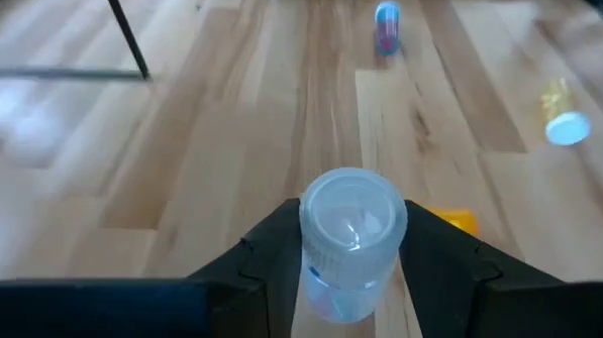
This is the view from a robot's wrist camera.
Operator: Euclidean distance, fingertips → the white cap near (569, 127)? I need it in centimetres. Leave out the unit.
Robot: 23.6
